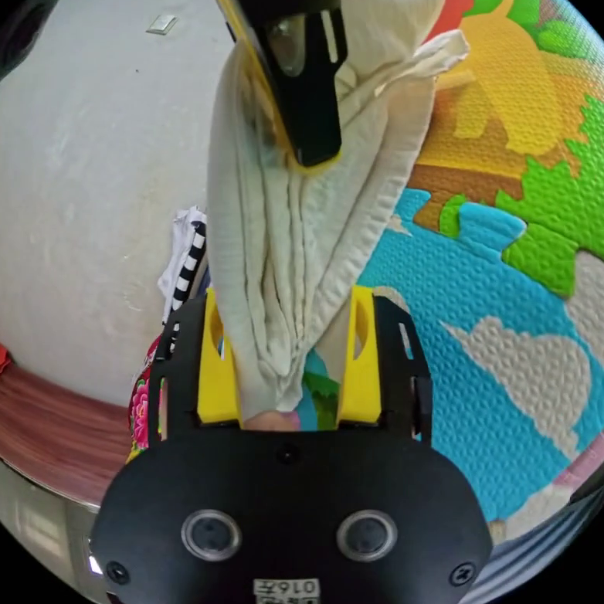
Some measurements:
Please compare pixel 148,247 and pixel 403,289 and say which is nearer to the camera. Answer in a sentence. That's pixel 403,289.
Find the depth of pixel 179,110. Tell me briefly. Roughly 642 mm from the viewpoint.
Estimate how far from the lens pixel 194,269 is. Tell me briefly. Around 675 mm.
Tell me the distance between pixel 134,214 and pixel 176,195. Tell me briefly. Somewhere around 238 mm.
Determine the distance from pixel 179,110 to pixel 148,247. Tell me briefly. ~698 mm
Pixel 176,195 is how far from the camera? Tell me briefly. Maybe 857 mm.
What depth does the camera see pixel 191,146 at? Answer in a sentence. Its depth is about 764 mm.
